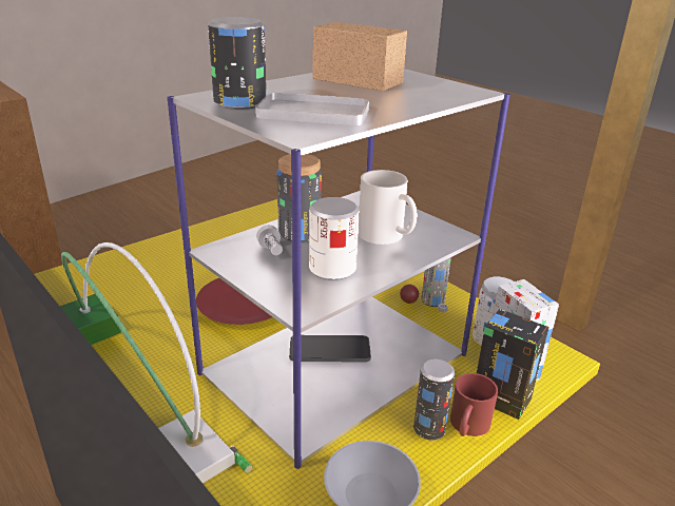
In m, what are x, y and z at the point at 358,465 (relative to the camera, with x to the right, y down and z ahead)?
(0.032, 0.328, 0.927)

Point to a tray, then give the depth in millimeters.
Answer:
(313, 105), 838 millimeters

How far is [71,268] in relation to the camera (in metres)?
1.435

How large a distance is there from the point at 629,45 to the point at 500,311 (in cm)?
140.3

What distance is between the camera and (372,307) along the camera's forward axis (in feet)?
4.311

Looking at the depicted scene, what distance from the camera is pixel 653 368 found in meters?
2.280

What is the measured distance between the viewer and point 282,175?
38.56 inches

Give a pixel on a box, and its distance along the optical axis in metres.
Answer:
(512,358), 0.997 metres

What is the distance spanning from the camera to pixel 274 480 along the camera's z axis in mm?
914

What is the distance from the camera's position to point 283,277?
36.52 inches

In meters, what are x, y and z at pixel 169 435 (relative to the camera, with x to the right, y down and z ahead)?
(-0.266, 0.289, 0.951)

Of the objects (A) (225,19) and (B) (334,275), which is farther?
(B) (334,275)

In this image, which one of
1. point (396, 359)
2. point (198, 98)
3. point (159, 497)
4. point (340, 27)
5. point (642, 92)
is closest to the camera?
point (159, 497)

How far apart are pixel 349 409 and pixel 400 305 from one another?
0.356m

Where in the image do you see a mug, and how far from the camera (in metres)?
(384,207), 0.998 metres

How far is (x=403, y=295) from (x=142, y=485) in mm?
680

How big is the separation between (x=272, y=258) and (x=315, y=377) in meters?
0.264

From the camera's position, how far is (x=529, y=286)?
1098mm

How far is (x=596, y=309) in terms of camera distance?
2.619m

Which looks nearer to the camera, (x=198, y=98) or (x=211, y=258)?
(x=198, y=98)
